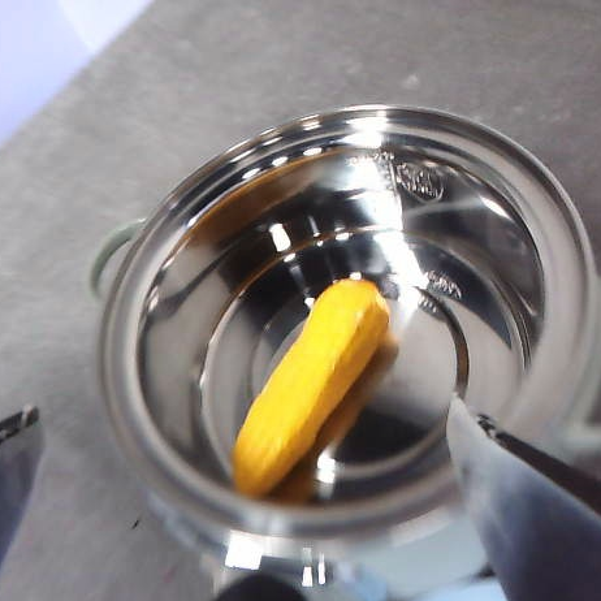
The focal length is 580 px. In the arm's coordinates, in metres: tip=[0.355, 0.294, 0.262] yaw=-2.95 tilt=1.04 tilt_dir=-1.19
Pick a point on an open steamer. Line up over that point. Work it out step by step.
Open steamer: pixel (553, 259)
Where the gripper would land: (338, 550)
Gap right in the image ≈ 0.103 m
Gap up in the image ≈ 0.109 m
Image right, in the arm's axes = (cos(yaw), sin(yaw)) = (cos(-2.95), sin(-2.95)) = (-0.982, -0.190)
Image up, in the arm's axes = (-sin(yaw), cos(yaw)) = (0.190, -0.982)
Move = gap right × image right + gap up × image up = 0.103 × (-0.982, -0.190) + 0.109 × (0.190, -0.982) = (-0.080, -0.127) m
Goal = tip + move = (0.355, 0.294) + (-0.080, -0.127) = (0.275, 0.167) m
Length of the move = √((-0.080)² + (-0.127)²) = 0.150 m
Lined up already (within 0.02 m)? 0.150 ≥ 0.02, so no
